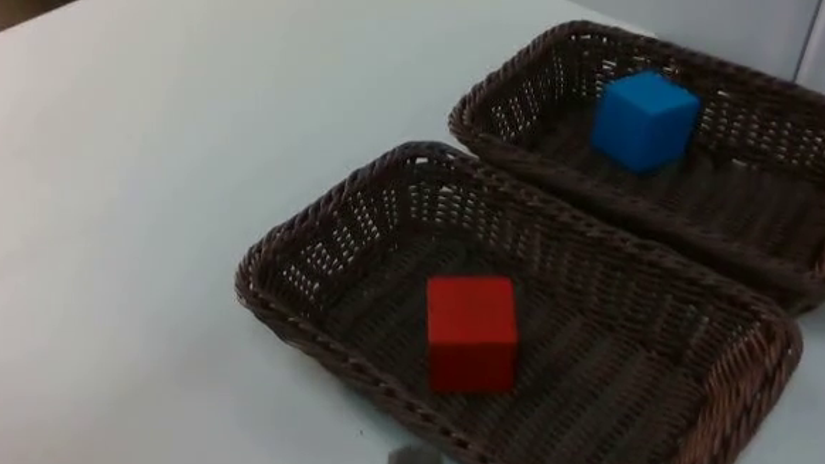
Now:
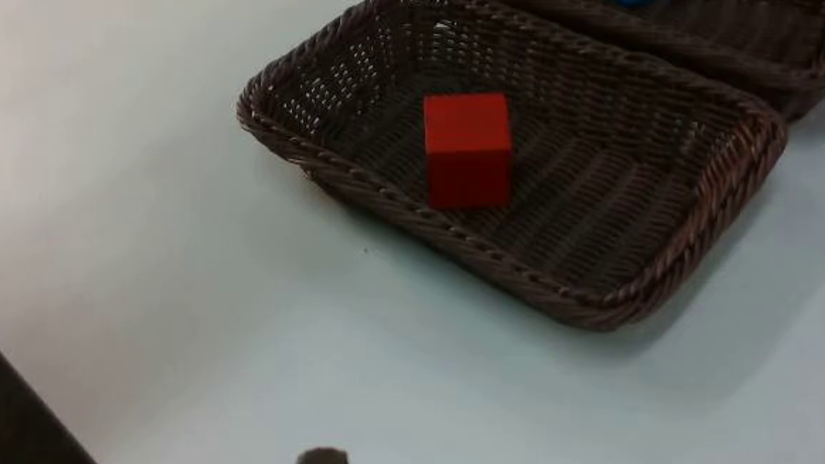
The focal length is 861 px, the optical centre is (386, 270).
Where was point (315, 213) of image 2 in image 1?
[310, 386]
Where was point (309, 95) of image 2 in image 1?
[310, 261]
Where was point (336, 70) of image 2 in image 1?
[339, 234]
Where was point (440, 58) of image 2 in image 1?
[444, 221]
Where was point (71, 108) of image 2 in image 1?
[66, 253]
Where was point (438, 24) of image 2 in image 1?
[444, 188]
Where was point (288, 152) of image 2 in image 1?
[286, 334]
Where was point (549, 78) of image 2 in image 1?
[555, 254]
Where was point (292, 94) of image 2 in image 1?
[293, 260]
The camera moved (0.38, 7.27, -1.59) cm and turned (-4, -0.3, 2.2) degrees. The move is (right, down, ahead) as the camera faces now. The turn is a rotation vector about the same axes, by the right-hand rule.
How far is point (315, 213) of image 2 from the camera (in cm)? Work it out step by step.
Same point in image 1: (310, 386)
Lens distortion: small
Without the rotation = (310, 386) rotated by (4, 0.3, -2.2) degrees = (318, 328)
Shift in y = 328 − 213 = 115 px
Pixels from centre = 328 − 270 = 58 px
Depth = (focal length × move down − pixels from centre × move ahead) / shift = (861 × 7.27 − 58 × (-1.59)) / 115 = (6259.47 − (-92.22)) / 115 = 6351.69 / 115 = 55.2 cm
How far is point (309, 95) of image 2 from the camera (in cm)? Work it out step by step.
Same point in image 1: (310, 261)
Lens distortion: small
Without the rotation = (310, 261) rotated by (4, 0.3, -2.2) degrees = (313, 204)
Shift in y = 204 − 95 = 109 px
Pixels from centre = 204 − 270 = -66 px
Depth = (focal length × move down − pixels from centre × move ahead) / shift = (861 × 7.27 − (-66) × (-1.59)) / 109 = (6259.47 − 104.94) / 109 = 6154.53 / 109 = 56.5 cm
